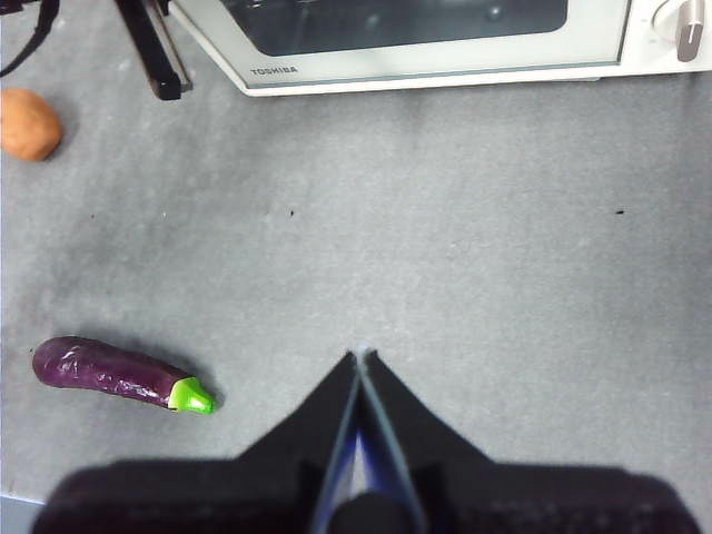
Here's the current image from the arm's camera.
Which one is less deep in the scene, the spot at (290,369) or the potato located at (28,124)?
a. the potato located at (28,124)
b. the spot at (290,369)
b
What's the z-distance of the spot at (327,179) from the camera?
a. 17.0 cm
b. 26.8 cm
c. 42.2 cm
c
Depth reading at the spot at (327,160)?
a. 84.5 cm
b. 42.8 cm
b
Who's farther from the camera here, the spot at (454,185) or the spot at (247,121)?
a. the spot at (247,121)
b. the spot at (454,185)
a
How far into the scene is the spot at (470,55), counting from the camera?
a. 9.5 cm
b. 69.8 cm
c. 35.9 cm
d. 18.5 cm
c
